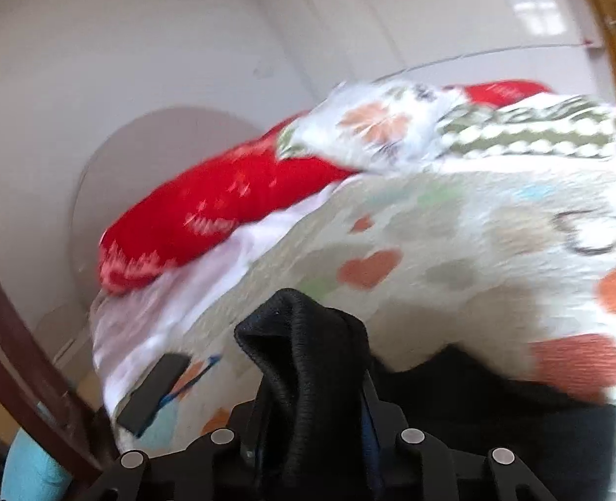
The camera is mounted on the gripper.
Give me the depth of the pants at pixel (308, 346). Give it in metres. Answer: 0.092 metres
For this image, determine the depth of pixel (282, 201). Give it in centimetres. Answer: 83.2 centimetres
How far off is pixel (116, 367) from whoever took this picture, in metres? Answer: 0.506 metres
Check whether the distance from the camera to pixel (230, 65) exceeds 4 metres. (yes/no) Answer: No
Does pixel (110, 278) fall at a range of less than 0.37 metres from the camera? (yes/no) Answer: No
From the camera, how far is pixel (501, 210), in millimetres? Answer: 373 millimetres
